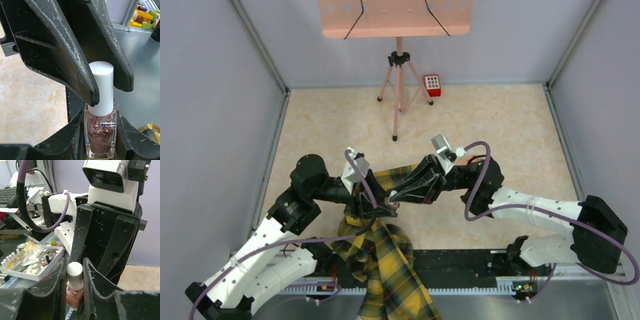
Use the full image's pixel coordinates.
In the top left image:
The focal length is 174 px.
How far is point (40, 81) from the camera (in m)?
0.519
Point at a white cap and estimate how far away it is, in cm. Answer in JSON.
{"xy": [101, 86], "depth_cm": 9.5}
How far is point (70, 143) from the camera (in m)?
0.079
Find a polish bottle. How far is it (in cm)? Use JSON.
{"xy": [100, 137], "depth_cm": 11.2}
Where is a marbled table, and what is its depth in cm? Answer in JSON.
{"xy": [16, 88], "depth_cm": 48.2}
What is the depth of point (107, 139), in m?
0.114
